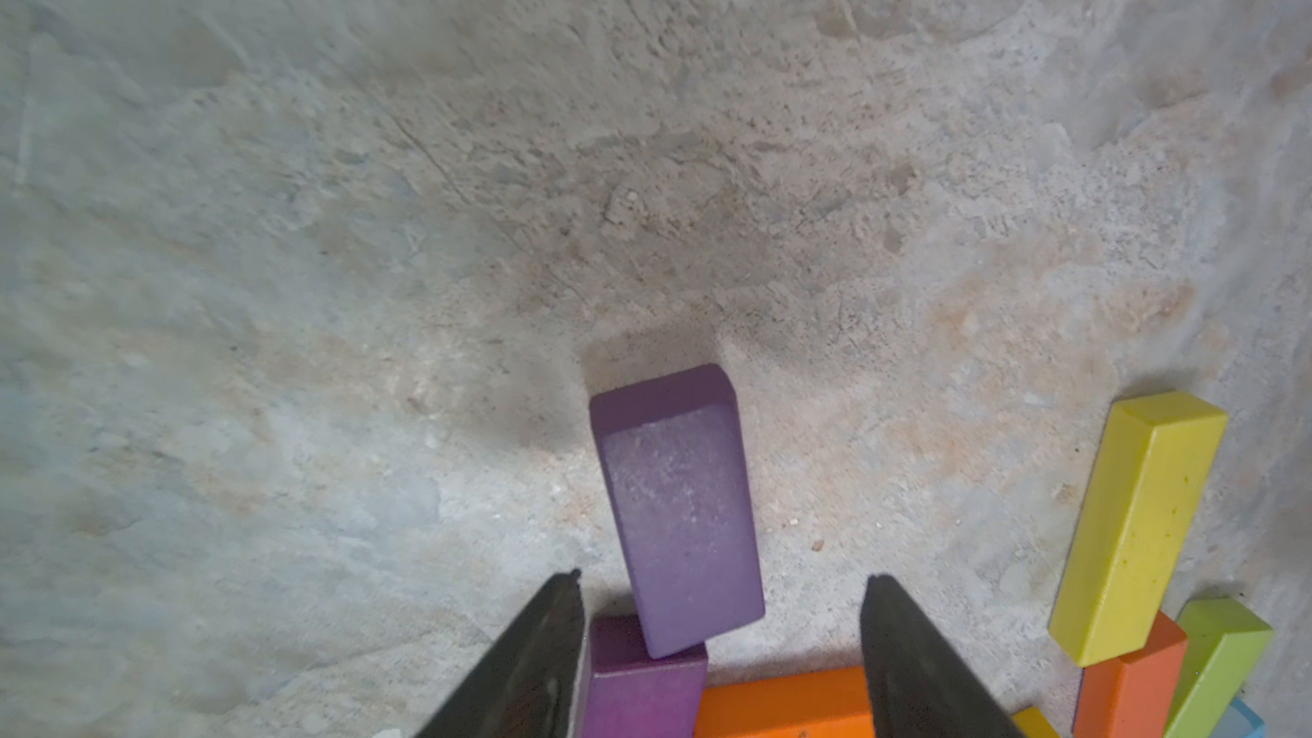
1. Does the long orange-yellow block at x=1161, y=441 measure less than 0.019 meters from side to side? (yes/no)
no
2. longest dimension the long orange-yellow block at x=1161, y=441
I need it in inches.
Looks like 3.6 inches.
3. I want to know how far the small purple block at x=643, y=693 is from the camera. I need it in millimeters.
Looks like 122 millimeters.
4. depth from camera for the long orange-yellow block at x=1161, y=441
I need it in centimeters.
Looks like 14.7 centimeters.
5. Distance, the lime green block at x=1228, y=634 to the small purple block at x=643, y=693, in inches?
Straight line: 8.7 inches.
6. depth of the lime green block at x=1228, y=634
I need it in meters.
Looks like 0.194 meters.
